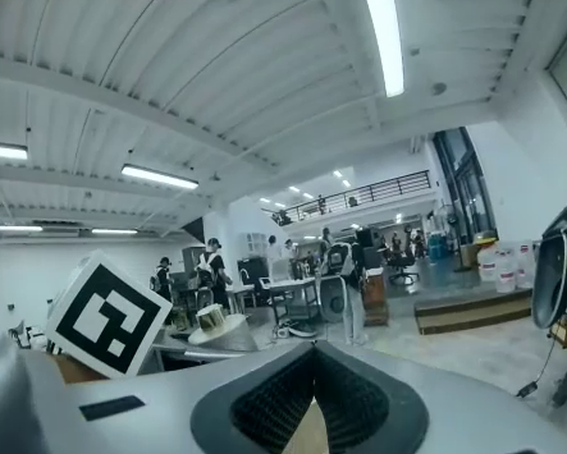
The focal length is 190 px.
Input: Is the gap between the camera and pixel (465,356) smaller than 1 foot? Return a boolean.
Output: False
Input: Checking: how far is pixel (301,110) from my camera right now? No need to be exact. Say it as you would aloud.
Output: Seven feet.
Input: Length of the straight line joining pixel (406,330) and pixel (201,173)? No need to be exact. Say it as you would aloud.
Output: Thirteen feet.
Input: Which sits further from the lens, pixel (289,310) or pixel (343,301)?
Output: Pixel (289,310).
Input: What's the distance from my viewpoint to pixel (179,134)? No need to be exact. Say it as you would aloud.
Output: Seven feet.
